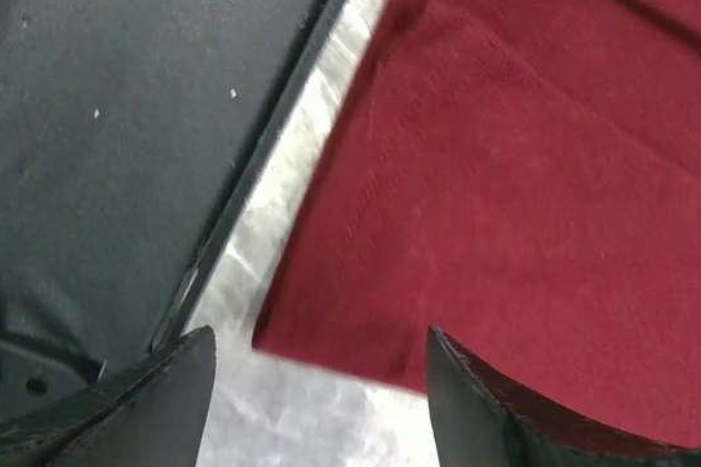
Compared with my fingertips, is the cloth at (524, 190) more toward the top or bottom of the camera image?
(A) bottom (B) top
B
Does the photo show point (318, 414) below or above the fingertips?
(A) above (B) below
B
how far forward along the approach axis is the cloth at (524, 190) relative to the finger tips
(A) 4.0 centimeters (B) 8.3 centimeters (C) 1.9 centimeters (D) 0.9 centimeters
A
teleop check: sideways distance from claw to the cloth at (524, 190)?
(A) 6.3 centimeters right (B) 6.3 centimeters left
A
